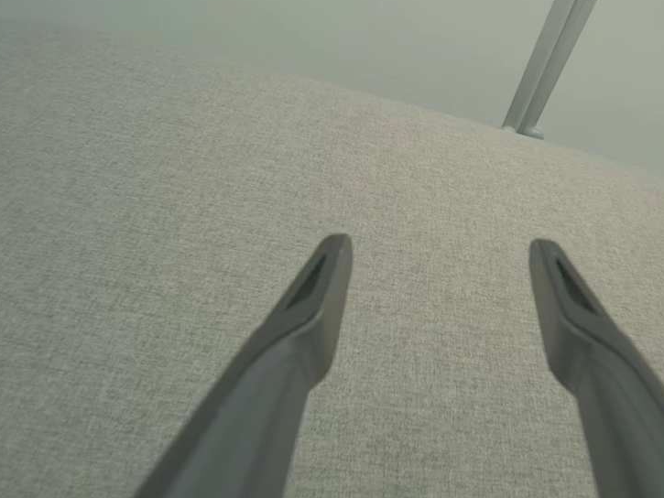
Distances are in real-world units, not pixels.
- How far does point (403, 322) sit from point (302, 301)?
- 12.7 centimetres.
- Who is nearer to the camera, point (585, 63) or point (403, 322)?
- Point (403, 322).
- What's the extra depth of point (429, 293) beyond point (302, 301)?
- 13.2 centimetres.
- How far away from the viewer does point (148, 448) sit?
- 16.4 centimetres.
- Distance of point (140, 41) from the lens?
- 39.3 centimetres.
